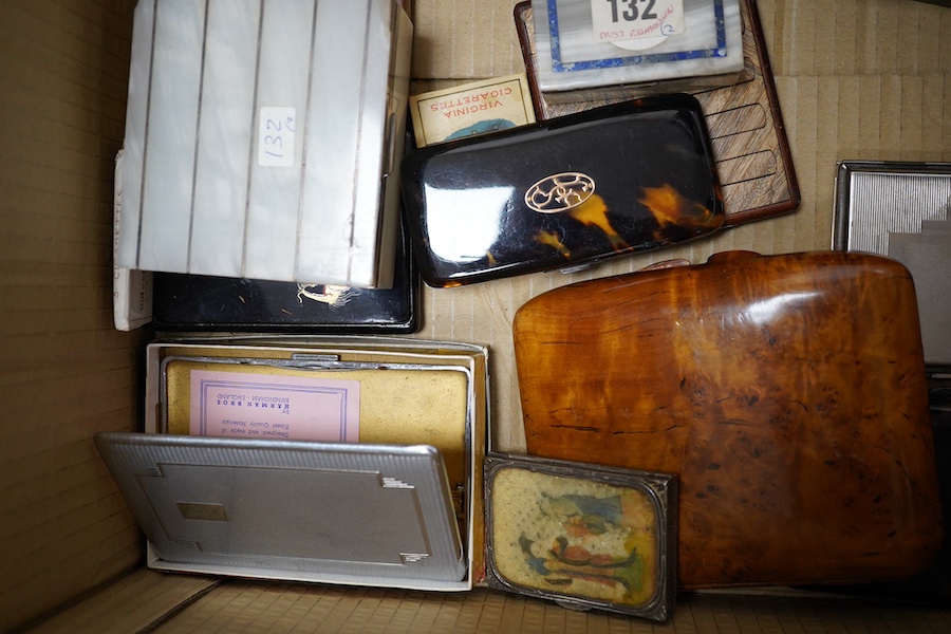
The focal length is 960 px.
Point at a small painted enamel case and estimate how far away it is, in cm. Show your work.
Pixel: (582, 535)
Opposite edges: (487, 503), (675, 566)
Size in the image = √((675 − 487)² + (566 − 503)²) = 198 px
Real size ≈ 6.9 cm
Distance from the camera = focal length × real size / size in the image = 960 × 6.9 / 198 = 33.5 cm
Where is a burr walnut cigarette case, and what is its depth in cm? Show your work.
Pixel: (751, 410)
Opposite edges: (517, 315), (935, 486)
Size in the image = √((935 − 517)² + (486 − 315)²) = 452 px
Real size ≈ 15.0 cm
Distance from the camera = focal length × real size / size in the image = 960 × 15.0 / 452 = 31.9 cm
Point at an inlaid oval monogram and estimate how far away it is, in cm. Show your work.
Pixel: (559, 192)
Opposite edges: (525, 202), (594, 183)
Size in the image = √((594 − 525)² + (202 − 183)²) = 72 px
Real size ≈ 2.6 cm
Distance from the camera = focal length × real size / size in the image = 960 × 2.6 / 72 = 34.7 cm
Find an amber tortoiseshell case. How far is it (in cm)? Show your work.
Pixel: (563, 192)
Opposite edges: (408, 224), (712, 161)
Size in the image = √((712 − 408)² + (224 − 161)²) = 310 px
Real size ≈ 11.4 cm
Distance from the camera = focal length × real size / size in the image = 960 × 11.4 / 310 = 35.3 cm
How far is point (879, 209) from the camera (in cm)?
36.2
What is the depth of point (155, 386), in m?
0.377
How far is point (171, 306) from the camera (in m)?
0.382
